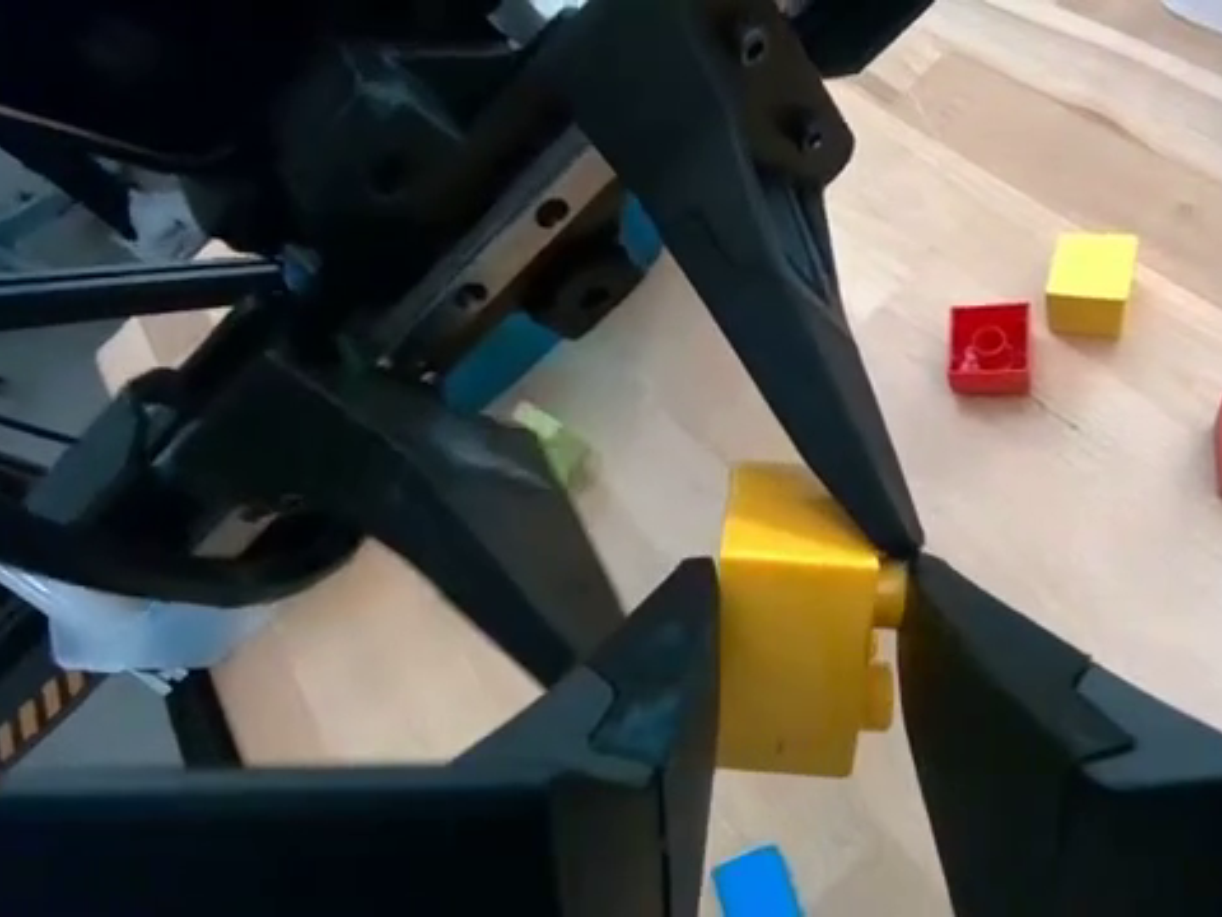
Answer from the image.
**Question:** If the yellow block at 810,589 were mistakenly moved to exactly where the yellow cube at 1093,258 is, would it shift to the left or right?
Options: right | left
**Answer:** right

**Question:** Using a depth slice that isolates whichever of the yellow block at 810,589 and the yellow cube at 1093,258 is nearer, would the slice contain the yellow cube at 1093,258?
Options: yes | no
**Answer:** no

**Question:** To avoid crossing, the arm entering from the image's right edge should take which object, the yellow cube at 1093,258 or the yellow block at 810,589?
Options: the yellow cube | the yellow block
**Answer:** the yellow cube

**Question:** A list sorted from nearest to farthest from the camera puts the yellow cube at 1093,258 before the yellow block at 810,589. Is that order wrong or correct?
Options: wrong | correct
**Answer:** wrong

